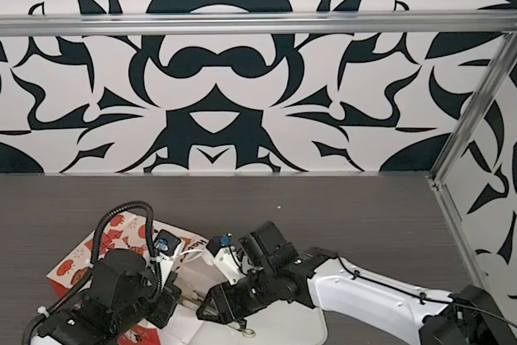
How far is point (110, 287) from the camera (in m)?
0.600
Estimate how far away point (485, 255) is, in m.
1.094
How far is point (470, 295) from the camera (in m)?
0.517
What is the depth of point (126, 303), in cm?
63.2
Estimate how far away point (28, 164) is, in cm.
123.7
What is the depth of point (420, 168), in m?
1.278
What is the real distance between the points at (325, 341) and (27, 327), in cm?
58.5
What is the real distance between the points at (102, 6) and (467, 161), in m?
0.914
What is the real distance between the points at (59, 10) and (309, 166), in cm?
71.1
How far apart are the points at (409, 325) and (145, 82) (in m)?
0.782
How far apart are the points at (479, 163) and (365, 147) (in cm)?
25.6
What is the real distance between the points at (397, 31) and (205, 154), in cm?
50.8
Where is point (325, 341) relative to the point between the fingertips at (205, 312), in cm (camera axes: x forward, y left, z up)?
5.2, -23.5, -6.6
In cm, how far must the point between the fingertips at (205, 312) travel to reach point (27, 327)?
37.3
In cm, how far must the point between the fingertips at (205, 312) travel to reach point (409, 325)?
41.4
